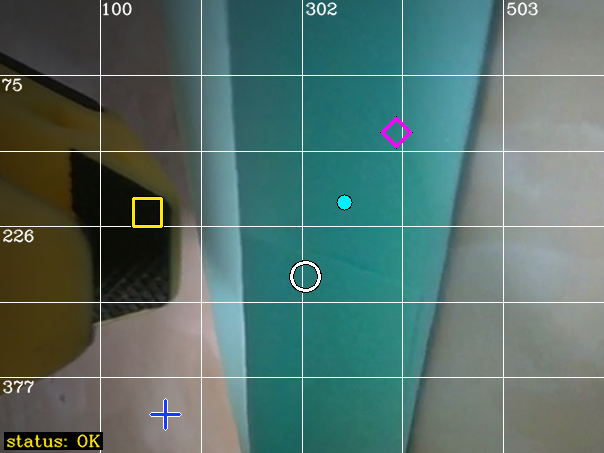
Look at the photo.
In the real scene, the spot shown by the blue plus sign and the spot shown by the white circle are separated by 7 cm, point to point.
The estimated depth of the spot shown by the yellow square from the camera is 8 cm.
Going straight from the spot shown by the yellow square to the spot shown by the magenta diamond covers 3 cm.
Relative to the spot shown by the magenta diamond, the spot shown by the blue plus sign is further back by 6 cm.
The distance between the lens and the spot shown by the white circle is 9 cm.
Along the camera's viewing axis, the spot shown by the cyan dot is 8 cm out.
